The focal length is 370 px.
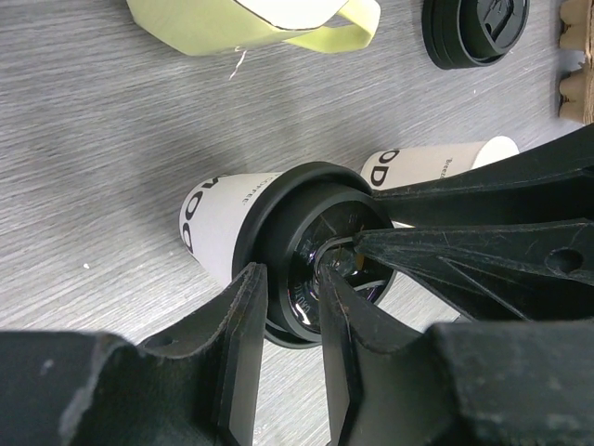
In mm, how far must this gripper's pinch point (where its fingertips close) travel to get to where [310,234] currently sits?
17

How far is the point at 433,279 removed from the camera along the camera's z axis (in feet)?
0.55

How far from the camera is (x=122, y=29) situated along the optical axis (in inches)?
7.87

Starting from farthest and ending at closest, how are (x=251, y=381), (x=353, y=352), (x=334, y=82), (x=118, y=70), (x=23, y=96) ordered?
(x=334, y=82) → (x=118, y=70) → (x=23, y=96) → (x=251, y=381) → (x=353, y=352)

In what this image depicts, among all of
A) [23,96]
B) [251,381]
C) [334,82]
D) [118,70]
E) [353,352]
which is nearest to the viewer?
[353,352]

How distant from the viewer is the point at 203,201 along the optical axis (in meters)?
0.21

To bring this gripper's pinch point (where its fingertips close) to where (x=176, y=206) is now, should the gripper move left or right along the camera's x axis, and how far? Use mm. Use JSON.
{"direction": "left", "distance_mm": 76}

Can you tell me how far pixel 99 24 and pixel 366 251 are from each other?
18.4 centimetres

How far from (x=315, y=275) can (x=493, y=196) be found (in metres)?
0.08

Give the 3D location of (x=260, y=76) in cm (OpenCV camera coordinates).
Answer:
(-2.6, -10.4, 25.5)

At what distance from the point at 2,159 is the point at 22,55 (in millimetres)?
52

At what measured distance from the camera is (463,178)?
0.15 meters

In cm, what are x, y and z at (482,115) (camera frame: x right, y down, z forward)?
(22.7, -13.4, 44.4)

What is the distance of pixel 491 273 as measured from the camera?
0.14 metres

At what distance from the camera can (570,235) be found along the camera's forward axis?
0.12 m

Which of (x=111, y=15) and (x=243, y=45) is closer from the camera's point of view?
(x=243, y=45)

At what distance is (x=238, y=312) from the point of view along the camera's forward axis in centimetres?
9.2

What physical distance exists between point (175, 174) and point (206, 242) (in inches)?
2.67

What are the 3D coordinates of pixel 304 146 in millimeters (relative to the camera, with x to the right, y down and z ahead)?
(6, -63, 291)

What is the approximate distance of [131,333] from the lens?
0.772 feet

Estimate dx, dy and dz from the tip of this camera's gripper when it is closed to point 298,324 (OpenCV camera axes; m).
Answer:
(0.004, 0.024, 0.005)

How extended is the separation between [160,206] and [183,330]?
0.17m

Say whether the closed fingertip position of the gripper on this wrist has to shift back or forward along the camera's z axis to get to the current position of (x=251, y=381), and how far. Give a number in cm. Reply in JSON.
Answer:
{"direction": "back", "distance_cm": 4.6}

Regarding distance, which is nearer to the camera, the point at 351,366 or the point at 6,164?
the point at 351,366

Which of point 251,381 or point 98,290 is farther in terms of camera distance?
point 98,290

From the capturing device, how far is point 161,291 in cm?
24.2

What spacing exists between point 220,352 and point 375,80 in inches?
12.26
